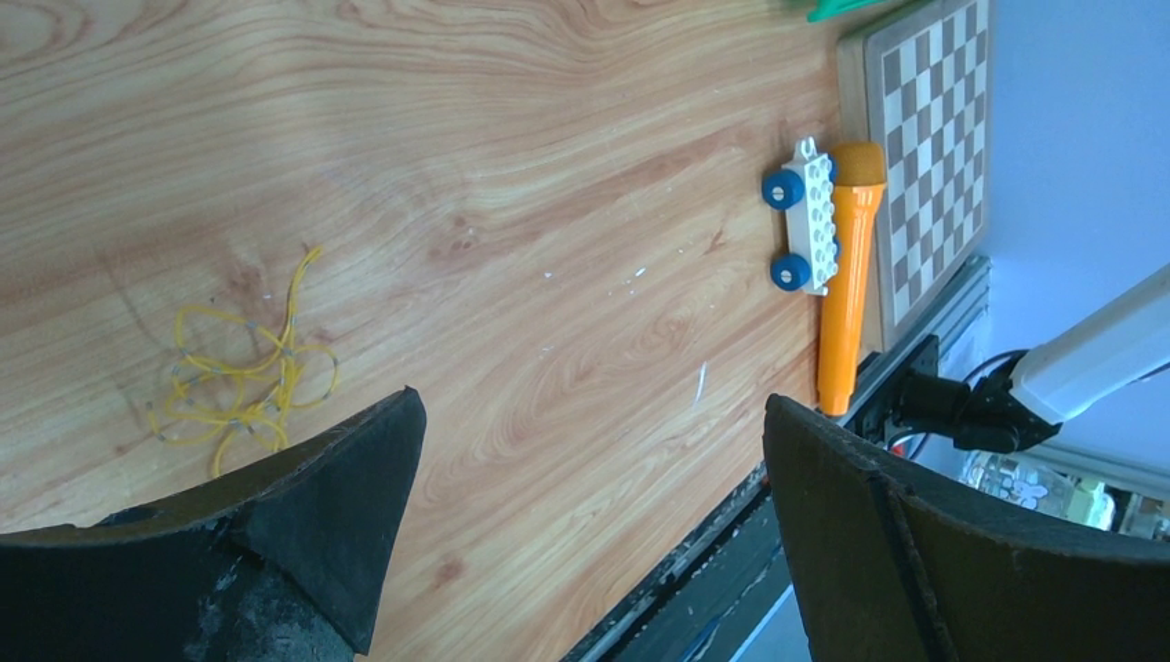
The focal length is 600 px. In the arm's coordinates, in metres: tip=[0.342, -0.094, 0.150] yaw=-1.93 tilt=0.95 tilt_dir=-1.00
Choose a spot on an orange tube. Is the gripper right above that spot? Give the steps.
Orange tube: pixel (845, 276)
Spot straight below the gripper: (376, 330)
Offset right in the image: about 0.375 m
Offset up in the image: about 0.011 m
Image right, in the arm's axes = (cos(yaw), sin(yaw)) = (cos(-1.93), sin(-1.93)) = (-0.352, -0.936)
Image up, in the arm's axes = (-sin(yaw), cos(yaw)) = (0.936, -0.352)
Move = offset right * image right + offset up * image up = 0.375 * (-0.352, -0.936) + 0.011 * (0.936, -0.352) = (-0.122, -0.355) m
Goal = tip + move = (0.342, -0.094) + (-0.122, -0.355) = (0.220, -0.449) m
Length of the move = sqrt((-0.122)^2 + (-0.355)^2) = 0.375 m
Lined up (within 0.02 m)? 0.375 >= 0.02, so no
